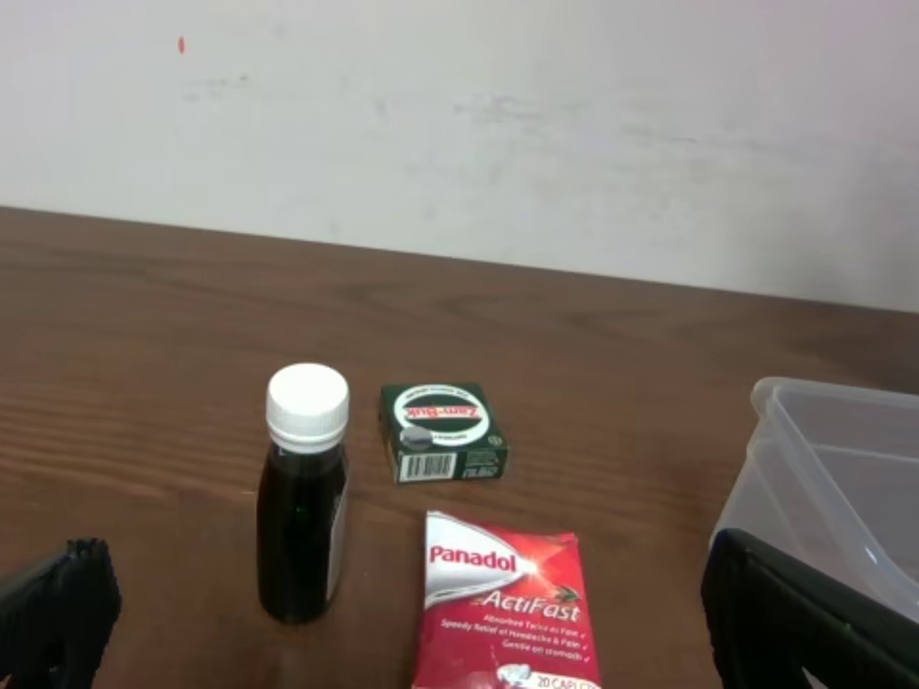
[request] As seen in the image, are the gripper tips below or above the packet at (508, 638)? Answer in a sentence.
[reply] The gripper tips appear above the packet at (508, 638) in the image.
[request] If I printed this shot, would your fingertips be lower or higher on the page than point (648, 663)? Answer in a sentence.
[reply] The fingertips are higher in the shot.
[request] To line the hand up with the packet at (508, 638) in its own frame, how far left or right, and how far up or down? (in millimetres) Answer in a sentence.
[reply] In the gripper's own frame, pointing the fingers straight at the packet at (508, 638) calls for a shift of 43 mm right and 130 mm down.
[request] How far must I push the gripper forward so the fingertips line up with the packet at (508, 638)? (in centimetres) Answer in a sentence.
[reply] Moving straight along its axis, the tool tip reaches the level of the packet at (508, 638) after 9.1 cm.
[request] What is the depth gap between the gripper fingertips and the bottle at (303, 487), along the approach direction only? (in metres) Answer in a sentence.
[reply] For the fingertips to be even with the bottle at (303, 487), the arm must advance 0.112 m.
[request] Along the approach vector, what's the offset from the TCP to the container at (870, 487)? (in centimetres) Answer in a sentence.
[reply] The forward offset of the container at (870, 487) from the gripper's fingertips along the tool axis is 17.8 cm.
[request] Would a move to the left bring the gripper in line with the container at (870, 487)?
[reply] no
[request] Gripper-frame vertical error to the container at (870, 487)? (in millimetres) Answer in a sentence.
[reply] The gripper's vertical error to the container at (870, 487), expressed in its own frame, is 129 mm down.
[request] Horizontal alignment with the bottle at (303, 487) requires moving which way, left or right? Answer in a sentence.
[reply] Relative to my fingers, the bottle at (303, 487) is on my left.
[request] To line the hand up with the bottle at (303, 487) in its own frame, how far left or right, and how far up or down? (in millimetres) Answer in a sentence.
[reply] The in-plane displacement from the gripper axis to the bottle at (303, 487) amounts to 33 mm left and 75 mm down.
